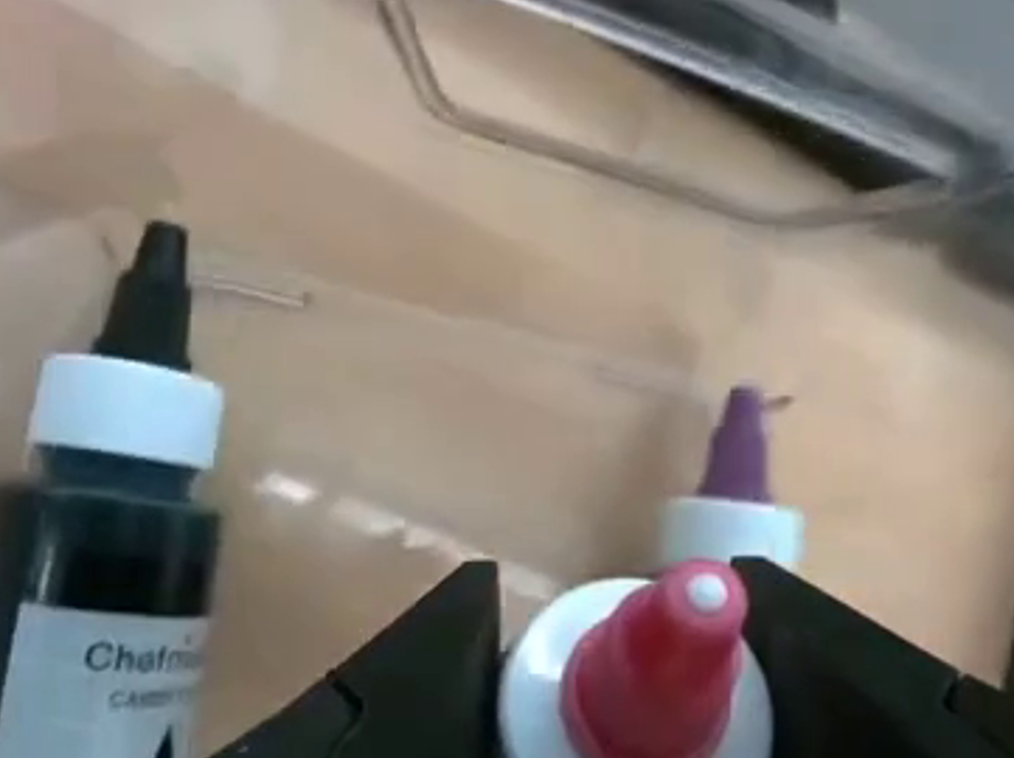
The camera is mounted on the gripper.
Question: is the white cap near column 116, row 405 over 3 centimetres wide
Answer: No.

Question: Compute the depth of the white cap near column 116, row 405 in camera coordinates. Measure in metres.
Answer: 0.139

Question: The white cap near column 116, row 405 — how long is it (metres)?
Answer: 0.028

